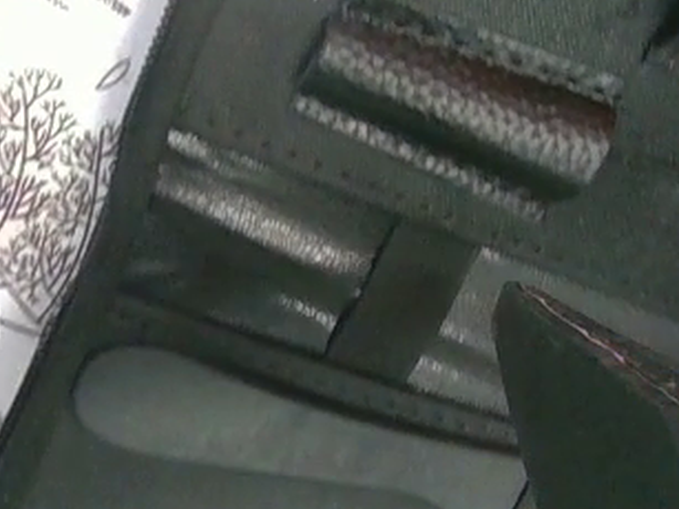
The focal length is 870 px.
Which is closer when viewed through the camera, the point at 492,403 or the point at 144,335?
the point at 144,335

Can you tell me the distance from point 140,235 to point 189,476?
0.155 feet

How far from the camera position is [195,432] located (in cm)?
16.1

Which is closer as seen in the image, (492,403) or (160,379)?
(160,379)

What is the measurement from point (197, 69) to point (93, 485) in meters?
0.08

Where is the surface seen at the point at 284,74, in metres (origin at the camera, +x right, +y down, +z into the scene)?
(-0.010, -0.031, 0.148)

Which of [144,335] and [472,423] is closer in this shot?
[144,335]

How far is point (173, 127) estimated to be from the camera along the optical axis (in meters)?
0.15

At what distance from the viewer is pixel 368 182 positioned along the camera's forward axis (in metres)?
0.16

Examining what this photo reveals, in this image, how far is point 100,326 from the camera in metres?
0.15

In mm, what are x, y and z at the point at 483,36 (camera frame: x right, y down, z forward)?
(25, -38, 152)

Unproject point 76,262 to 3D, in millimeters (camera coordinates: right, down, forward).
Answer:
(-50, 2, 160)

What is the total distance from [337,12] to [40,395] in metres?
0.08

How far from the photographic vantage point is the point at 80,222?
0.16 meters

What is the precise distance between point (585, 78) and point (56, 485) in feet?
0.40

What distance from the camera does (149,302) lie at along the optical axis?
0.514ft

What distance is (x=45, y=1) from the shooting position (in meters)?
0.14

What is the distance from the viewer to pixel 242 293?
0.533ft

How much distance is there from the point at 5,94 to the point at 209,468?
0.258 ft

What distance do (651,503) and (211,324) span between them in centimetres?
8.6

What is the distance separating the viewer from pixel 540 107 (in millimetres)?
155
